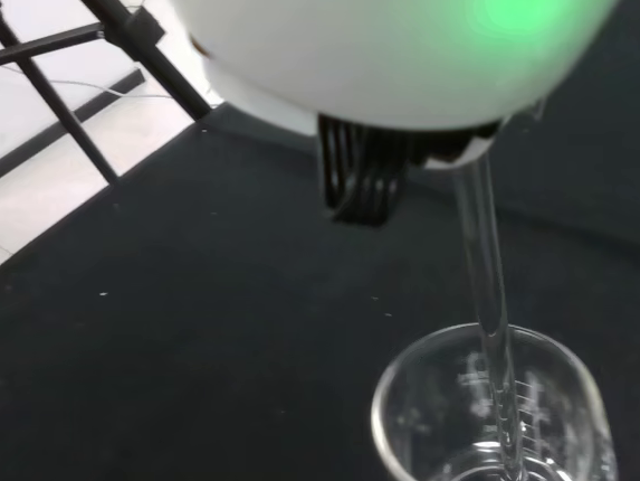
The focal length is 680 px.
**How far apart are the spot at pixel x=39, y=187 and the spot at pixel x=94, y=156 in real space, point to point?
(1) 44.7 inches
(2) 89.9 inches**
1

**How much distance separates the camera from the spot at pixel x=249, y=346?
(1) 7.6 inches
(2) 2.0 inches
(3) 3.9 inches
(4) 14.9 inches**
4

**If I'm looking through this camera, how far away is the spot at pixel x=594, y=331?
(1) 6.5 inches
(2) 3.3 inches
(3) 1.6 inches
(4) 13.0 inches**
4

